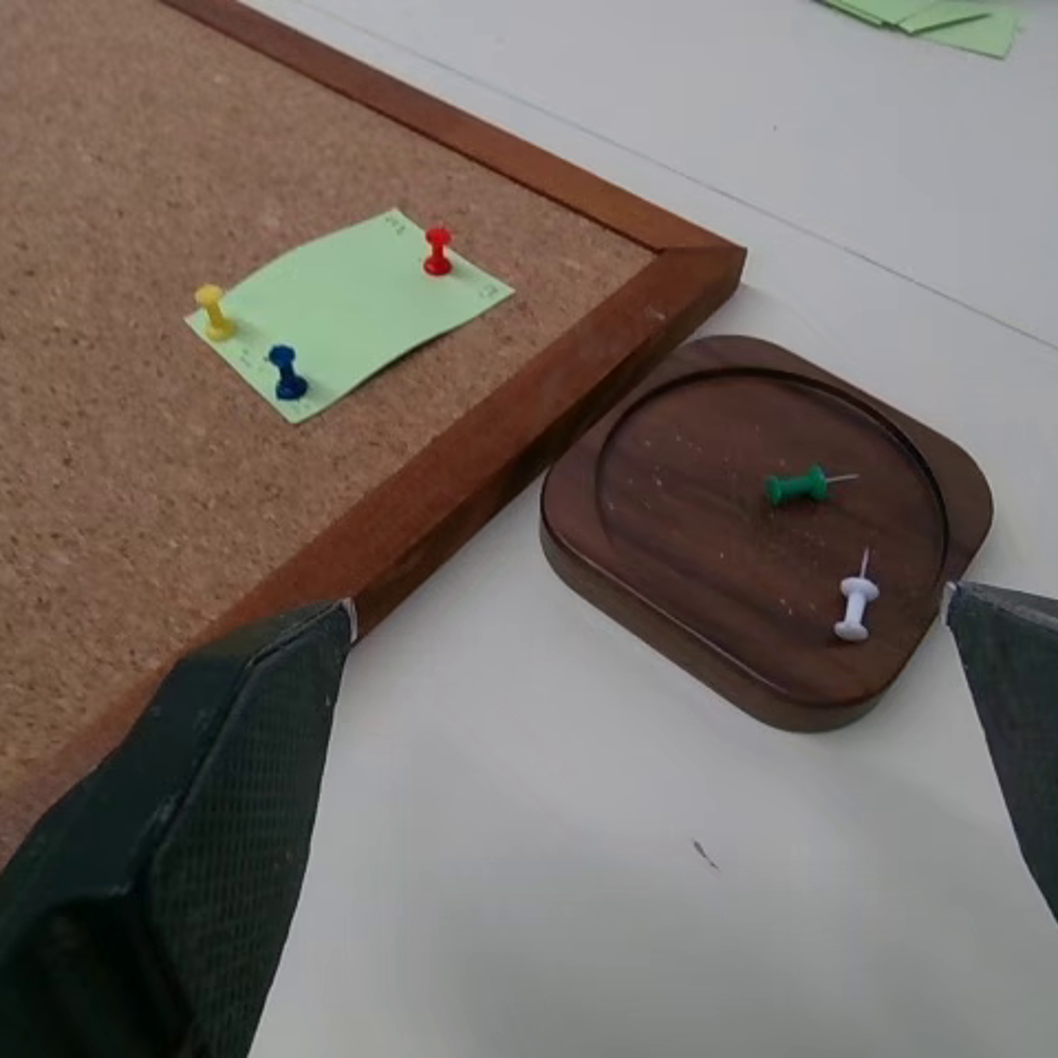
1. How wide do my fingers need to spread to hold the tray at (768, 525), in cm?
8.8 cm.
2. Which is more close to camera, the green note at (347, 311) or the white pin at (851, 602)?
The white pin.
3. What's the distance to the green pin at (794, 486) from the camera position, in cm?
20.2 cm.
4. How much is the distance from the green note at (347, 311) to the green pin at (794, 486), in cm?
12.4 cm.
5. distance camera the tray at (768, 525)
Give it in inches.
7.9 in.
